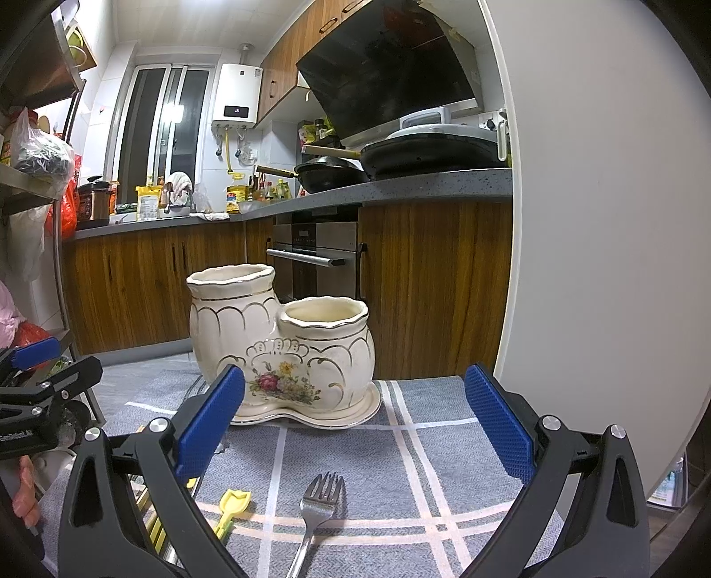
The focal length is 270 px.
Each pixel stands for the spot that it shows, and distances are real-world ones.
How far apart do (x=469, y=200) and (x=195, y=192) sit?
1918 millimetres

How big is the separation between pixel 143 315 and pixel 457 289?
5.129 ft

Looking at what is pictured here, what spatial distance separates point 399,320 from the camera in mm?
593

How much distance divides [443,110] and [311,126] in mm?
1424

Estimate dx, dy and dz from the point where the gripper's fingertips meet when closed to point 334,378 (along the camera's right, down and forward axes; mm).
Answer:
(-15, 34, 86)

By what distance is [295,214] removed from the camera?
1.022 meters

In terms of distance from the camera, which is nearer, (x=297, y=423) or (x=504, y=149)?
(x=297, y=423)

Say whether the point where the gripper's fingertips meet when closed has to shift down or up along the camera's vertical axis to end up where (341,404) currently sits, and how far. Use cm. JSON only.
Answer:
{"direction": "down", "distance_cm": 6.4}

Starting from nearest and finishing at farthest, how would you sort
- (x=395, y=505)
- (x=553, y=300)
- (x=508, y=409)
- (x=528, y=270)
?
(x=508, y=409) < (x=395, y=505) < (x=553, y=300) < (x=528, y=270)

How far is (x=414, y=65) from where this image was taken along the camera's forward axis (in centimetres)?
81.7

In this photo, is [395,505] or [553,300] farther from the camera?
[553,300]

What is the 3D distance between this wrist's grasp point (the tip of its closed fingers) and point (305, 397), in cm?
11.8

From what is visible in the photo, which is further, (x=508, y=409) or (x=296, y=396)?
(x=296, y=396)

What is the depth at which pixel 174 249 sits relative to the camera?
1272 mm

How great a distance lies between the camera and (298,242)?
94.1 centimetres

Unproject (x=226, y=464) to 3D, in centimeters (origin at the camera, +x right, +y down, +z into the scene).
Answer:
(-11.2, 15.4, 18.9)

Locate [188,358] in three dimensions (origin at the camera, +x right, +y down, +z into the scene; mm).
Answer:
(-955, 388, 1355)

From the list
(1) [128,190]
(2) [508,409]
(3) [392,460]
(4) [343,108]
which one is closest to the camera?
(2) [508,409]

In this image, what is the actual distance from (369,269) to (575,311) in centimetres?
48.9

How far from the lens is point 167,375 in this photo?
31.5 cm

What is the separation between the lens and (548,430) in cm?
5.7

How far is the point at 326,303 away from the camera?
0.917 ft

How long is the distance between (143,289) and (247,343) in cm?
145.3

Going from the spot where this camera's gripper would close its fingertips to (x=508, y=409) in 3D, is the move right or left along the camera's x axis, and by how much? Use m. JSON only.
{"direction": "right", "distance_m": 0.051}

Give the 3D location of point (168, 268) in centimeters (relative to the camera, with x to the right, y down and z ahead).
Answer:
(-102.0, -12.6, 126.7)

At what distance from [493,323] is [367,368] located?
0.925 feet

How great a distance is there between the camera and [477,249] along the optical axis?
419mm
